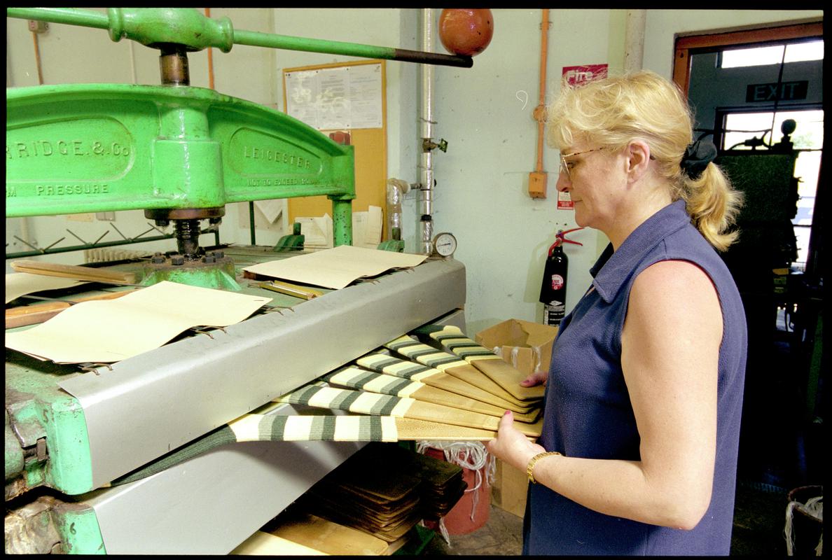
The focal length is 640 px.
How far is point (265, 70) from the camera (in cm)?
279.5
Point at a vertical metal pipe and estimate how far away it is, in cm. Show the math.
Position in the image: (426, 137)
Edge pixels: (426, 254), (428, 8)
Apparent size = sqrt((428 - 426)**2 + (254 - 8)**2) = 246 px
Actual size ~ 97.9 cm
Distance = focal length * actual size / apparent size = 640 * 97.9 / 246 = 254.7 cm
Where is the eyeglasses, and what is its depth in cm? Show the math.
Position in the image: (578, 153)
Edge pixels: (561, 162), (651, 154)
Apparent size = sqrt((651 - 561)**2 + (162 - 154)**2) = 90 px
Actual size ~ 16.4 cm
Distance = focal length * actual size / apparent size = 640 * 16.4 / 90 = 116.6 cm
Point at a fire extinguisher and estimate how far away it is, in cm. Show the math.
Position in the image: (556, 280)
Edge pixels: (550, 325), (562, 229)
Apparent size = sqrt((562 - 550)**2 + (325 - 229)**2) = 97 px
Actual size ~ 37.0 cm
Distance = focal length * actual size / apparent size = 640 * 37.0 / 97 = 244.1 cm
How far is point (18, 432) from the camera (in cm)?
88.6
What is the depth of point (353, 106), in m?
2.575
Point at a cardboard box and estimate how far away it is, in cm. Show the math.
Position in the image: (527, 360)
Edge pixels: (508, 512), (522, 320)
Apparent size = sqrt((522 - 508)**2 + (512 - 320)**2) = 193 px
Actual size ~ 67.6 cm
Distance = focal length * actual size / apparent size = 640 * 67.6 / 193 = 224.2 cm
